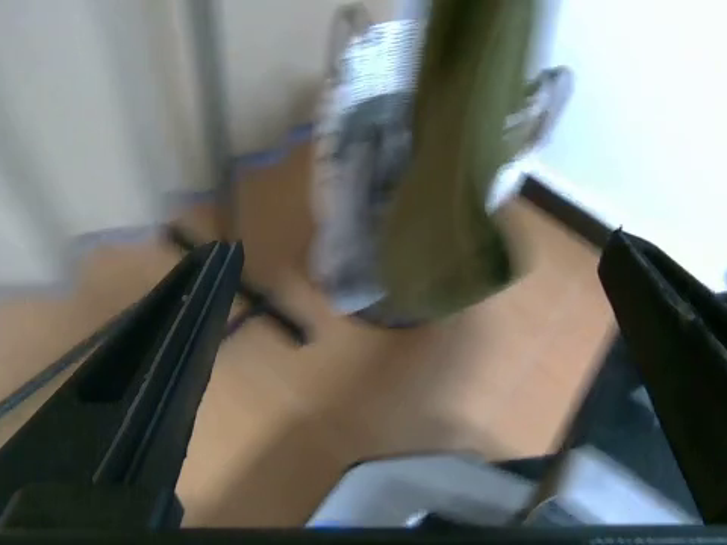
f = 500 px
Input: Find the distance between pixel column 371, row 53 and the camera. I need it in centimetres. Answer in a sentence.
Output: Along the camera's viewing axis, pixel column 371, row 53 is 85.5cm out.
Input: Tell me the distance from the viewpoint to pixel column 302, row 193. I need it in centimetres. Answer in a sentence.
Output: The distance between the camera and pixel column 302, row 193 comes out to 123.2cm.
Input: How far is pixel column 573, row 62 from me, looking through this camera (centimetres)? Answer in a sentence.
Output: The estimated depth of pixel column 573, row 62 from the camera is 112.3cm.
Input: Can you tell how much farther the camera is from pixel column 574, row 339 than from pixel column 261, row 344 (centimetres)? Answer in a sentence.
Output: In this image, pixel column 574, row 339 is behind pixel column 261, row 344 by roughly 14.9cm.
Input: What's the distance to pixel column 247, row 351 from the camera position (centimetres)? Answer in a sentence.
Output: From the lens, pixel column 247, row 351 is about 96.1cm away.
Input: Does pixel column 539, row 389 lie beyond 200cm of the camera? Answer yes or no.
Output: no
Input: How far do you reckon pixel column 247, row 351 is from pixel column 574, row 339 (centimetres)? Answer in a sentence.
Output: Pixel column 247, row 351 and pixel column 574, row 339 are 73.9cm apart.
